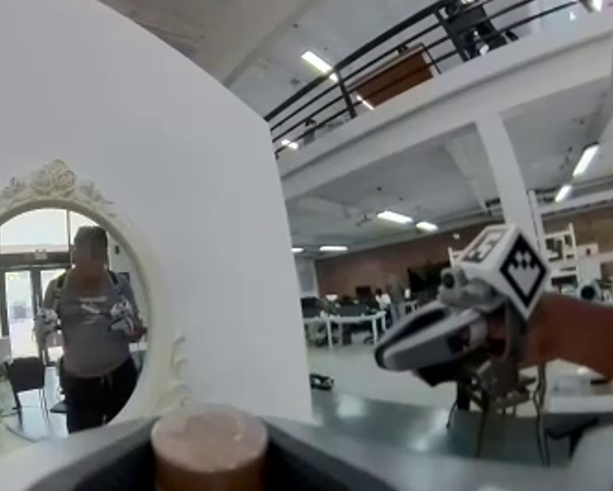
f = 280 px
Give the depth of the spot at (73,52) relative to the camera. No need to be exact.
It's about 58 cm away.

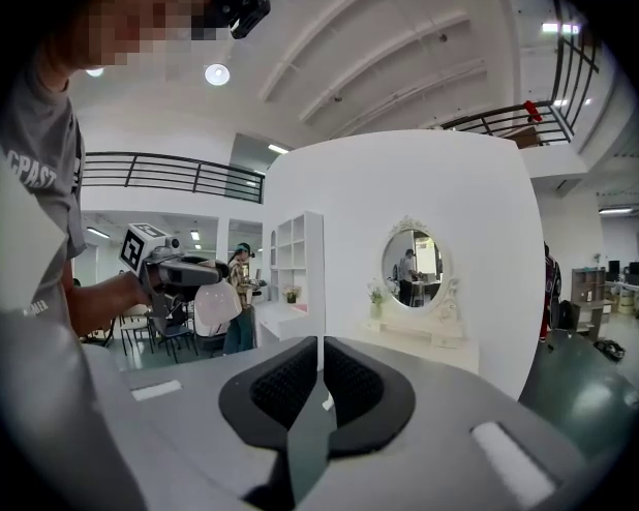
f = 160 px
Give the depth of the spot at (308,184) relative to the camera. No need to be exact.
It's about 215 cm away.

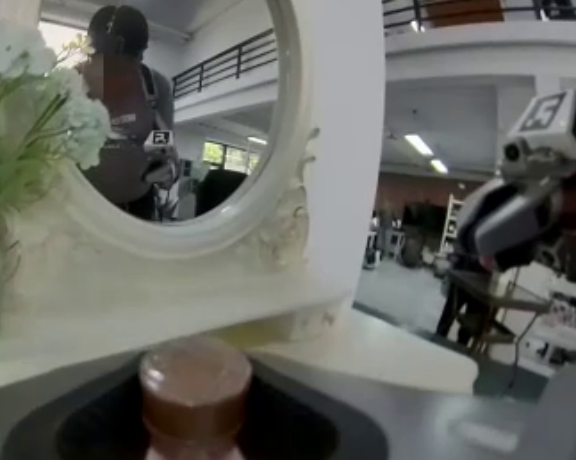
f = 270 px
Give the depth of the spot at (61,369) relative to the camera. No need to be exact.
It's about 18 cm away.

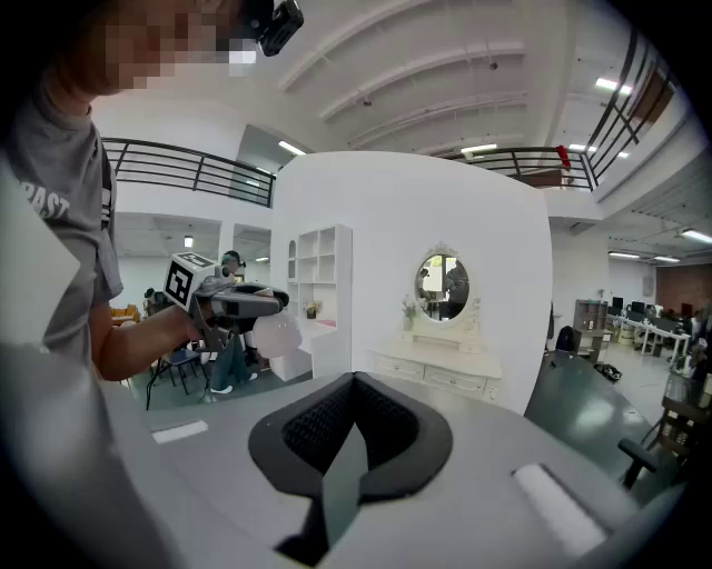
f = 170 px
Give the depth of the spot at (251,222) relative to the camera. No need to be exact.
It's about 290 cm away.

